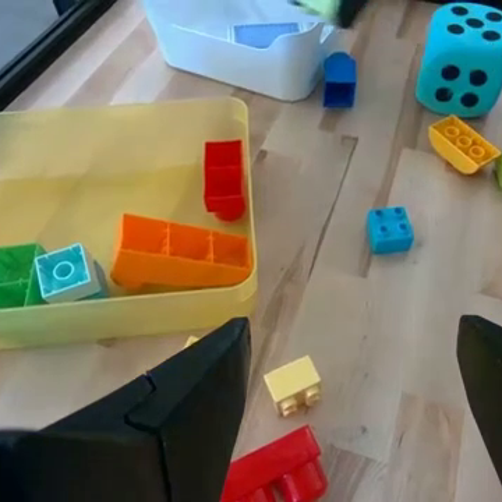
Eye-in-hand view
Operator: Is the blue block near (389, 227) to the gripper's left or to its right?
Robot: right
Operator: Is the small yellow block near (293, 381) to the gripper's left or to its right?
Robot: left
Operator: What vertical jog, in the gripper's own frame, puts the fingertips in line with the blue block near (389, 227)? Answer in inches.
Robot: down: 2 inches
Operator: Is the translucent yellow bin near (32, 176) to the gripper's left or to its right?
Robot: left
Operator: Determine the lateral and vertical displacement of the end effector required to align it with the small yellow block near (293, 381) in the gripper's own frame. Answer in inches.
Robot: left: 1 inch, then down: 5 inches
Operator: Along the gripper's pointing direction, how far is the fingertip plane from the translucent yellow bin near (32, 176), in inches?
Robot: 12 inches
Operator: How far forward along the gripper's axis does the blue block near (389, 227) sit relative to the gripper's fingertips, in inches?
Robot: 10 inches
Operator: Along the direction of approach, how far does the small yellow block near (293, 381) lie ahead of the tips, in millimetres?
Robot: 143 millimetres
